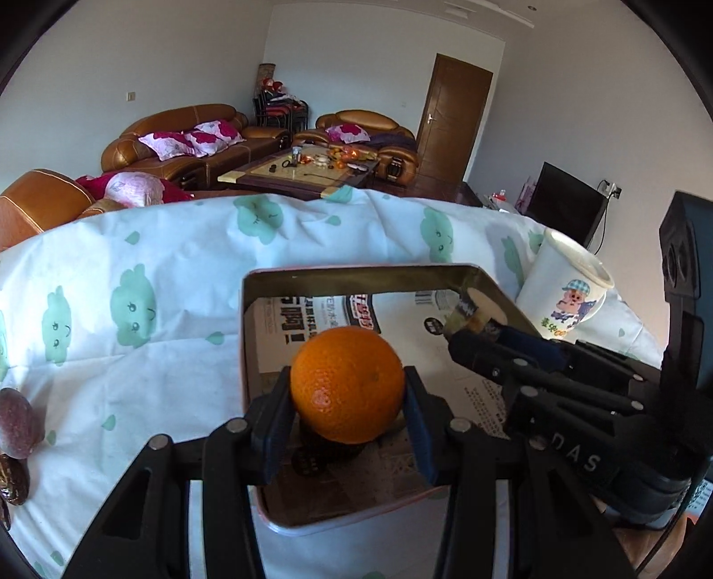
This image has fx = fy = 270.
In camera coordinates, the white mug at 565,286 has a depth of 197 millimeters.
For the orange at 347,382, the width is 42 millimeters.
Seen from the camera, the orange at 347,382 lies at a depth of 89 millimeters.
